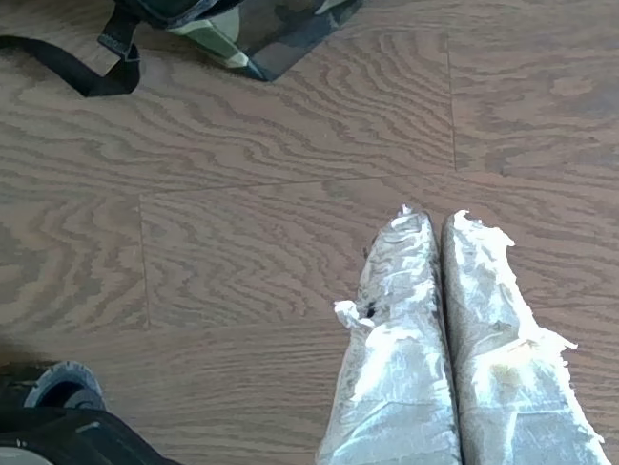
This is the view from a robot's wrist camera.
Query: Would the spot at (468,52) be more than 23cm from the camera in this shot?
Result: yes
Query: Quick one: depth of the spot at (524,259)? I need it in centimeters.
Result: 54.6
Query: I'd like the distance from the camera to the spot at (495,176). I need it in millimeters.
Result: 553
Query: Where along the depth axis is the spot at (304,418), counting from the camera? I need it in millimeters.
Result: 583
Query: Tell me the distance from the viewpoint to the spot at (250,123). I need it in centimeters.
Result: 59.7
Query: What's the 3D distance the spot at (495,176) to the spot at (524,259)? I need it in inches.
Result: 3.2
